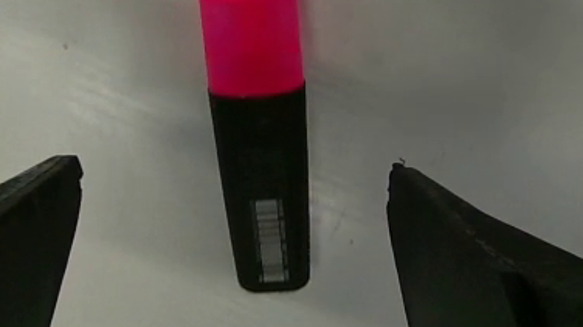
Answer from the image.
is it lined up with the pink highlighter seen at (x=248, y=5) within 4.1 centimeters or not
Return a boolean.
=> true
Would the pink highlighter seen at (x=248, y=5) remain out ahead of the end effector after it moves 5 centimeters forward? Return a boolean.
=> false
